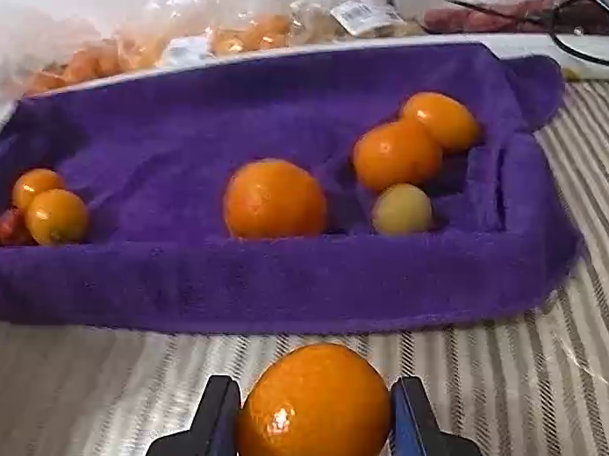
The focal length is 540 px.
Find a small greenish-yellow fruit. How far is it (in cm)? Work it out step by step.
Pixel: (403, 210)
Edges: (373, 209), (432, 209)
Size in pixels = 432 - 373 = 59 px
Physical size ≈ 2.4 cm
Depth = focal length × physical size / size in pixels = 540 × 2.4 / 59 = 22.0 cm
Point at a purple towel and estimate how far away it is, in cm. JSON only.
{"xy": [150, 150], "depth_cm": 35.0}
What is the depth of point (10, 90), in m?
0.406
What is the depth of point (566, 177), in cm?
25.8
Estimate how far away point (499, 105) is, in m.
0.259
